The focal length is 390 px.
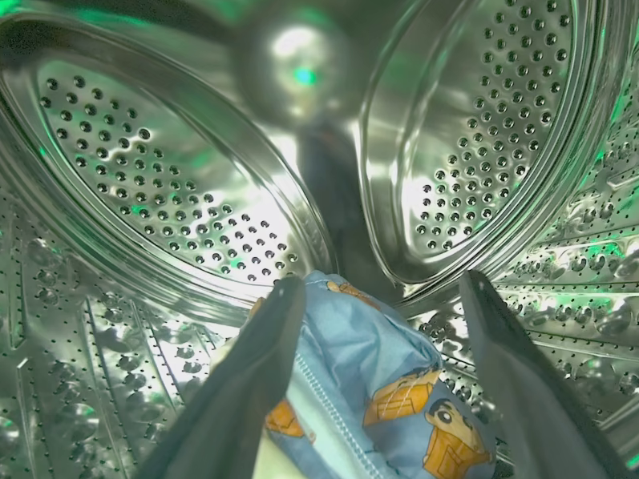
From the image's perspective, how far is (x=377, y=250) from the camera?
40.3 centimetres

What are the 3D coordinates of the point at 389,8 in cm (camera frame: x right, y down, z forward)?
(5.2, -17.7, 28.6)

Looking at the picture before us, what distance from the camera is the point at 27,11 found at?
0.32m

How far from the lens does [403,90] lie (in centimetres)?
31.9

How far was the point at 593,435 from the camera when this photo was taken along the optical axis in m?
0.06

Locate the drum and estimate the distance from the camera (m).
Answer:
[147,175], 0.405 m

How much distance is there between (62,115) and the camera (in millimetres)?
380

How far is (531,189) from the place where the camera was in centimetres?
36.9

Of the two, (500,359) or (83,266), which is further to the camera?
(83,266)

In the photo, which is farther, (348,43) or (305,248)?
(305,248)

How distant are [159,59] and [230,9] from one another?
77 millimetres

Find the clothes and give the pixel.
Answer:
[378,392]

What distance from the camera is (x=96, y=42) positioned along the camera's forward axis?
1.107 ft

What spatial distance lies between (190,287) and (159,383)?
4.69 inches

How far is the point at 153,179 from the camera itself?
40.7cm

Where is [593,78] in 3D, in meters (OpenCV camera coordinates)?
(0.244, -0.145, 0.307)

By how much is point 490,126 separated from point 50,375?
0.40m

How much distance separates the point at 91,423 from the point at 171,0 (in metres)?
0.31
